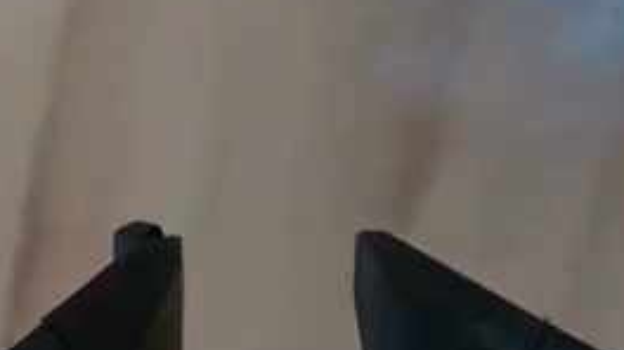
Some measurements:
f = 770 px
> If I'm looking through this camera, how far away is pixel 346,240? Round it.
26 cm
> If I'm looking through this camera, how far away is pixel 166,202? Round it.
27 cm
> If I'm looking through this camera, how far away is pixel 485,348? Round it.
7 cm
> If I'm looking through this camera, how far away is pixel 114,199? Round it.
27 cm
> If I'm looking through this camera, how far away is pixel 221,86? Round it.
26 cm
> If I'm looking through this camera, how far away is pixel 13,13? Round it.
27 cm
